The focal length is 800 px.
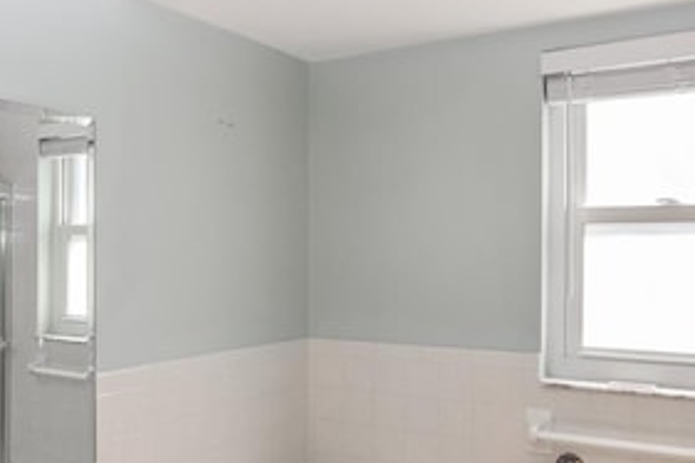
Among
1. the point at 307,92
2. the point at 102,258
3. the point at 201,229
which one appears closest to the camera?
the point at 102,258

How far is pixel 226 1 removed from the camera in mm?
2128

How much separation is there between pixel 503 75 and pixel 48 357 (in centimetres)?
154

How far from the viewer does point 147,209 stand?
2.07m

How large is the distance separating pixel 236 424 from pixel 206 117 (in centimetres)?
91

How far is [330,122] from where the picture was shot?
2750mm

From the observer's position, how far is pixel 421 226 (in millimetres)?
2578

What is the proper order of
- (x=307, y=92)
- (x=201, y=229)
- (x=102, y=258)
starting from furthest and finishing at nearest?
(x=307, y=92) → (x=201, y=229) → (x=102, y=258)

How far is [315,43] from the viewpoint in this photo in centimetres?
255

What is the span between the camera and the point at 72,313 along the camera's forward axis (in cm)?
181

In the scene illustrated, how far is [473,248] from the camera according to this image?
8.20 feet

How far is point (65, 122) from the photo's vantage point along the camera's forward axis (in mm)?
1797

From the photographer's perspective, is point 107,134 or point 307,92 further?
point 307,92

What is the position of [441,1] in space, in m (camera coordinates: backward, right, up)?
(-2.17, 0.24, 0.60)

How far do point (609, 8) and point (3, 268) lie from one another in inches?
67.3

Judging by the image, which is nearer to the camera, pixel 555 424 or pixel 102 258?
pixel 102 258

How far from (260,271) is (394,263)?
432mm

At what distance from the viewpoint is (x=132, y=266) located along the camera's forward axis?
2.01m

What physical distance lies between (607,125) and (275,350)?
1.20 meters

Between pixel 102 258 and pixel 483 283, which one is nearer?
pixel 102 258

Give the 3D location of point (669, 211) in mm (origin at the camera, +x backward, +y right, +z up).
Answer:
(-2330, 873, 52)

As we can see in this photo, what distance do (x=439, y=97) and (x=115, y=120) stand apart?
41.8 inches

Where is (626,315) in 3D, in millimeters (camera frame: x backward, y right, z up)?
(-2376, 781, -241)
